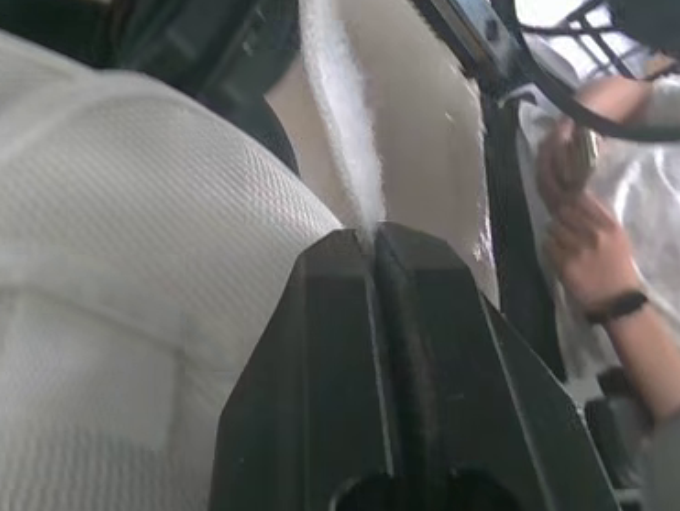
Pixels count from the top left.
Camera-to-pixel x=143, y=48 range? About 11.3 centimetres
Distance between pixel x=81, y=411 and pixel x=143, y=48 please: About 6.2 centimetres
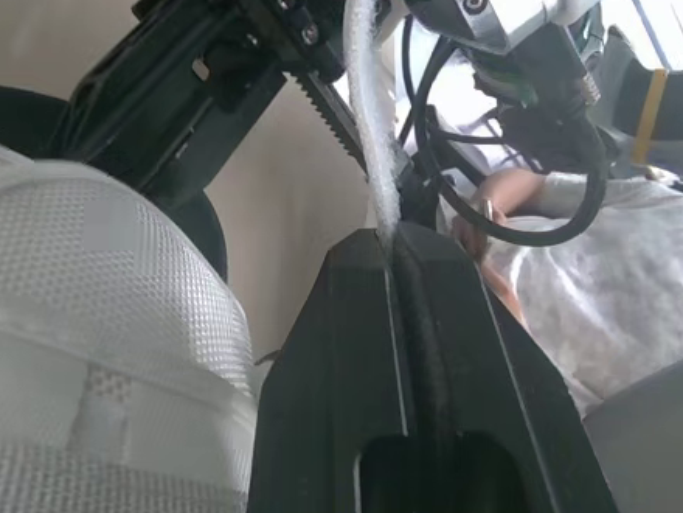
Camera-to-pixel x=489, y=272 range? About 85.0 centimetres
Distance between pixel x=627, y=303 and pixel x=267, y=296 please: About 81.5 centimetres
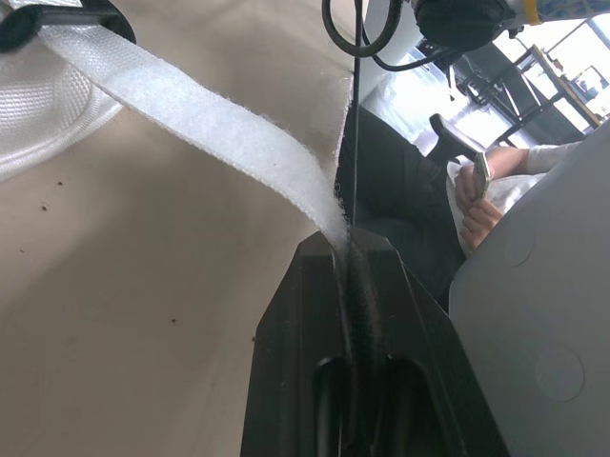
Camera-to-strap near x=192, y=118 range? About 7.9 centimetres
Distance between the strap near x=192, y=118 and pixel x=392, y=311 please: About 5.6 centimetres
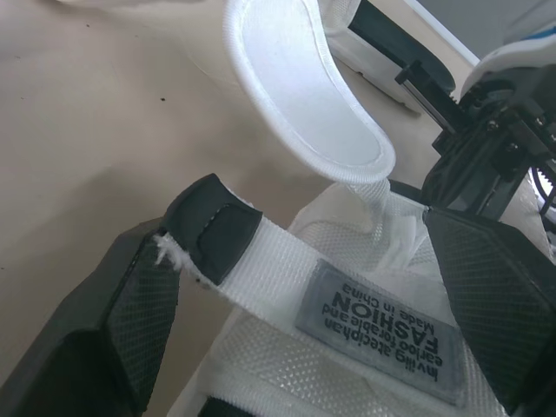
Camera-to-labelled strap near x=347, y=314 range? About 7.2 centimetres
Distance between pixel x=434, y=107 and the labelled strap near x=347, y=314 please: About 14.7 centimetres
